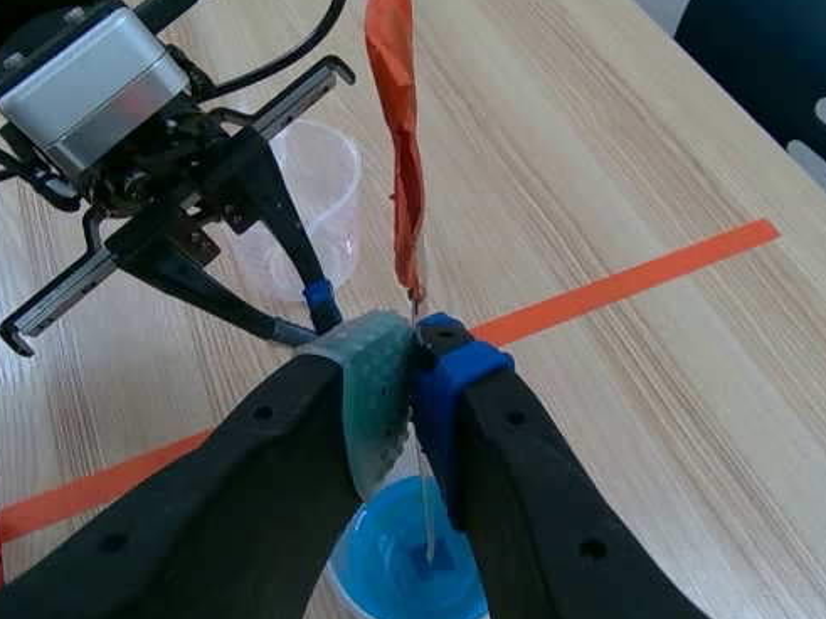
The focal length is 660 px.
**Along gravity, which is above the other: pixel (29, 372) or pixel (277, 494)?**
Pixel (277, 494).

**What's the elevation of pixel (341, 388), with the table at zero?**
27.9 cm.

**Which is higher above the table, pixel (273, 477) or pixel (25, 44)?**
Pixel (273, 477).

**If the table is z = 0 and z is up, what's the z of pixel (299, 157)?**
6.0 cm.

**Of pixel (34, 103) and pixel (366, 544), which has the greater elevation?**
Pixel (34, 103).

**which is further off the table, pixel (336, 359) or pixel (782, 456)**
Pixel (336, 359).

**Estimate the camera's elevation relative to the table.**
36.9 cm.

